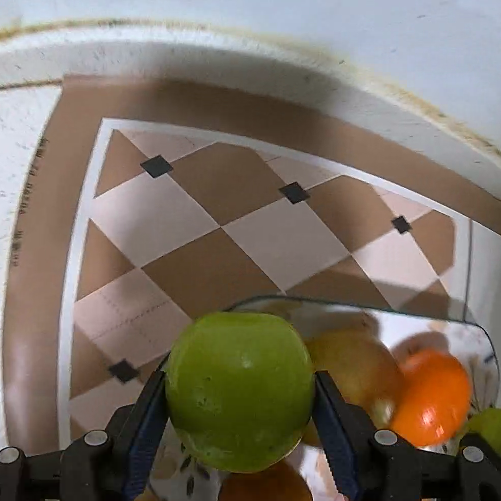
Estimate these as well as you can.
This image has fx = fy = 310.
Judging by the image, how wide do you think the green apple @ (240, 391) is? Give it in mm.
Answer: 48 millimeters
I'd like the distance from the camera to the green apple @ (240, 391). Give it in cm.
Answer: 8.9 centimeters
